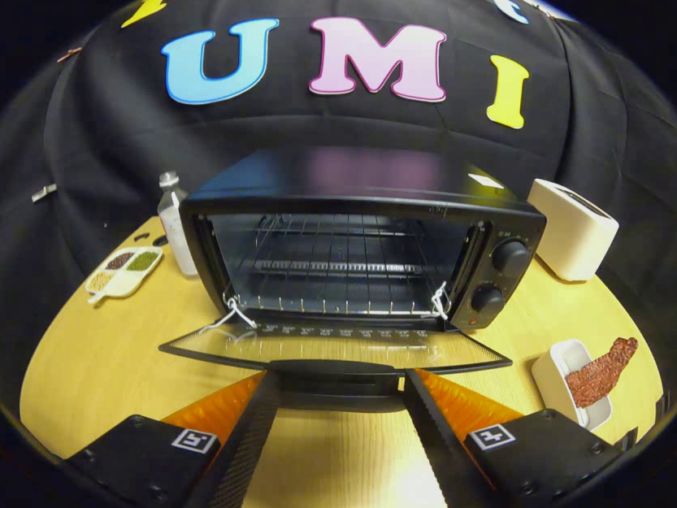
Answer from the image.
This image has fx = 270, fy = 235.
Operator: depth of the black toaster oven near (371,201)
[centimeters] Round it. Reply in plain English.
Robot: The distance between the lens and the black toaster oven near (371,201) is 19cm.
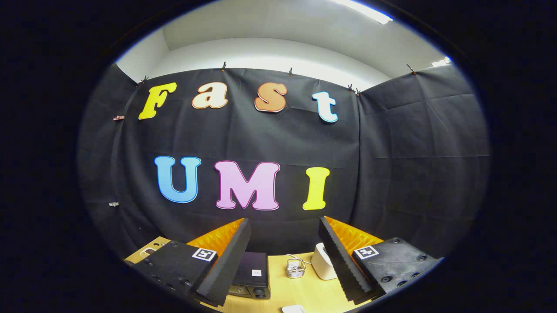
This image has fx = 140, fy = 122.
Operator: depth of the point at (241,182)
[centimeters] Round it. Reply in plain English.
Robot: The distance between the lens and the point at (241,182) is 73cm.
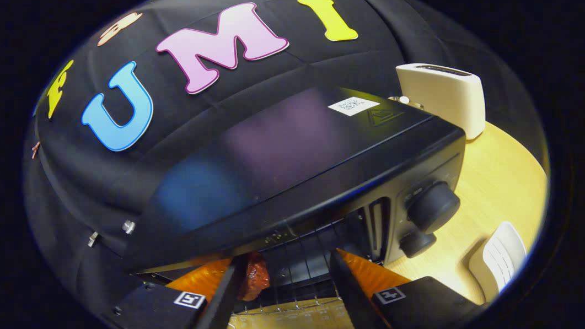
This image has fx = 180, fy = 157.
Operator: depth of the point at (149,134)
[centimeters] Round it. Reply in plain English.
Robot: The distance between the lens and the point at (149,134) is 44cm.
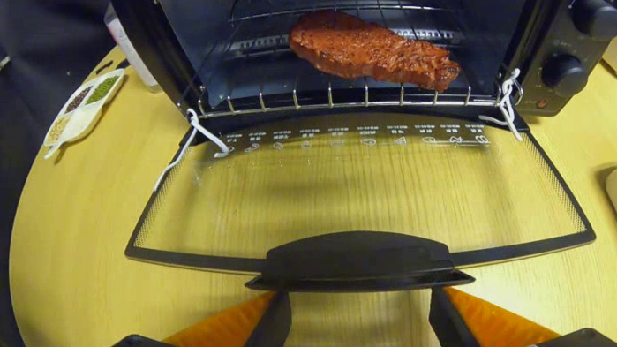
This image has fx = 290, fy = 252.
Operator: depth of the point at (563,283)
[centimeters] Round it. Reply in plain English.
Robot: The distance between the lens and the point at (563,283) is 12cm.
